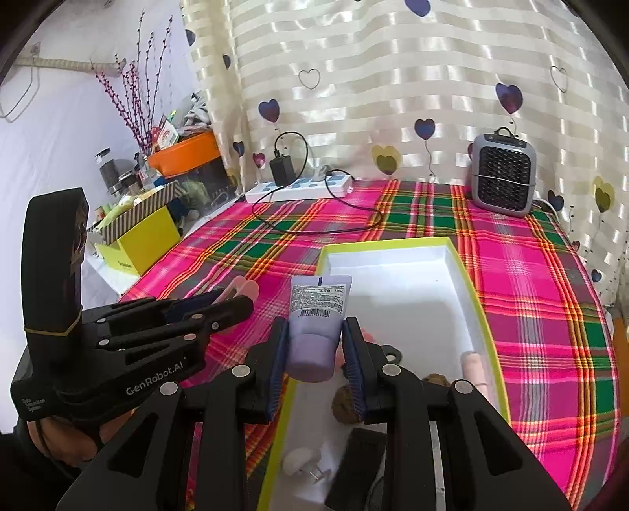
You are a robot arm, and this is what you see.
### If you wanted to hide one of these under the other, which would go on top, the lavender tube or the orange tub at (185, 151)?
the orange tub

### Suppose a drawer is sized exactly for the orange tub at (185, 151). Could the lavender tube go in it?
yes

